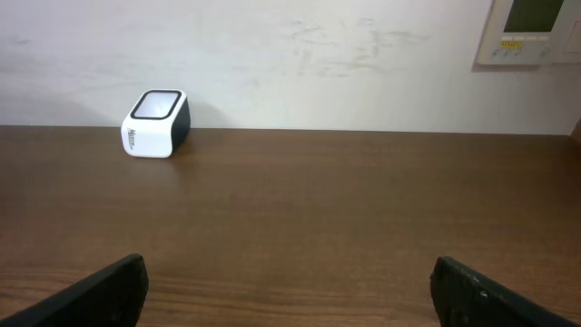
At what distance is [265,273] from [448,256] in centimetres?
20.3

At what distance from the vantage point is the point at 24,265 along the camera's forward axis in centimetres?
31.3

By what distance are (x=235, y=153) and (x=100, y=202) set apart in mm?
223

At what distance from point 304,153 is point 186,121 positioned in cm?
24.3

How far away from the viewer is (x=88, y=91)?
61.1 centimetres

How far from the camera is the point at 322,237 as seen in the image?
0.35 m

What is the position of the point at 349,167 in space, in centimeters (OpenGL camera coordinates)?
(10.3, -0.9, -49.6)

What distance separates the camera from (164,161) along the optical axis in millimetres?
513

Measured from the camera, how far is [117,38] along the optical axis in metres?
0.56

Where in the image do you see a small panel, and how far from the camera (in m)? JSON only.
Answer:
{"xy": [532, 33], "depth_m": 0.519}

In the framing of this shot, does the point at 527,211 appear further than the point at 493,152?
No

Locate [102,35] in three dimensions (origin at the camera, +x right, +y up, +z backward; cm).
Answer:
(-35.3, 24.0, -55.4)

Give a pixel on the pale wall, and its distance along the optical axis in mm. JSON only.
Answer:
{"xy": [300, 54], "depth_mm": 557}

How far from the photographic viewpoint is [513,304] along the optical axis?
0.06m

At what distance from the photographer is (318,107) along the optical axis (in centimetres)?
61.0

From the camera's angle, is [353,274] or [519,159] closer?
[353,274]

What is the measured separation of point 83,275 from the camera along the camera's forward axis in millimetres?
301

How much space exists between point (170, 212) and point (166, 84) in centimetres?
31.9

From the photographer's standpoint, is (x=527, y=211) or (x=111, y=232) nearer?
(x=111, y=232)
